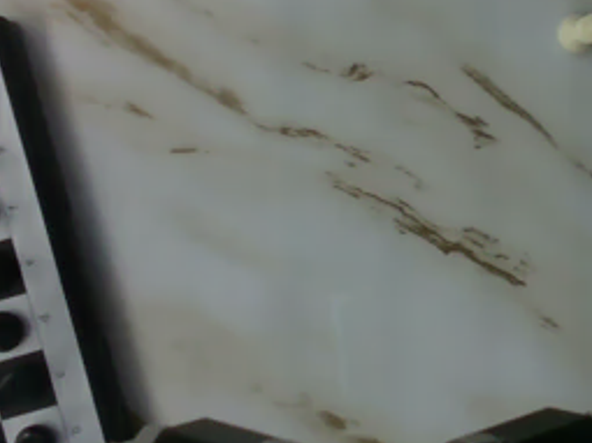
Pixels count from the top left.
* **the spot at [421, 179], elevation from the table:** 0.0 centimetres
